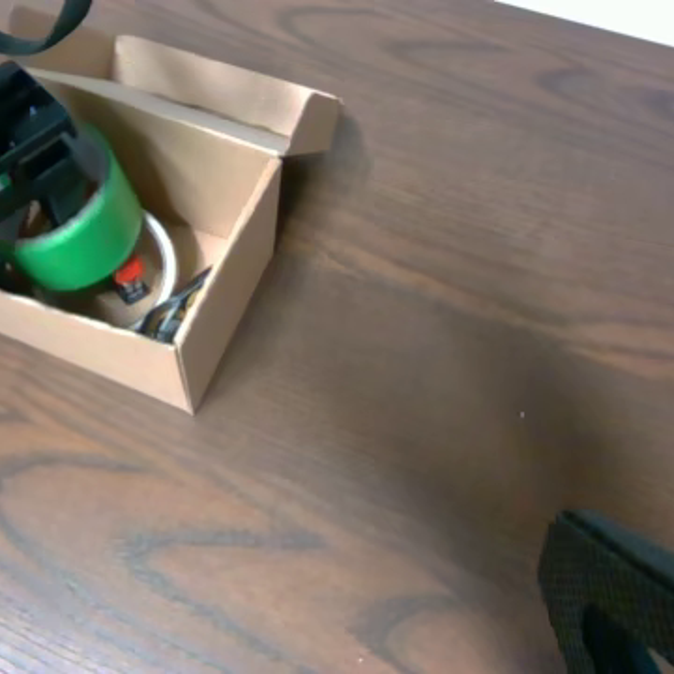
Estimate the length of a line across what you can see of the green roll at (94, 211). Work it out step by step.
Actual size ≈ 8.0 cm
Edges: (49, 288), (121, 167)
Size in the image = √((121 - 49)² + (288 - 167)²) = 141 px
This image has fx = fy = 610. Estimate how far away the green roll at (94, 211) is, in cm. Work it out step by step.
Depth = focal length · actual size / size in the image = 610 · 8.0 / 141 = 34.6 cm
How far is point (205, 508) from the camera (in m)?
0.36
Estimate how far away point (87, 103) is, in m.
0.37
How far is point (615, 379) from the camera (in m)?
0.40
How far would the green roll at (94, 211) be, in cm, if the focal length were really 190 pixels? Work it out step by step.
Depth = focal length · actual size / size in the image = 190 · 8.0 / 141 = 10.8 cm
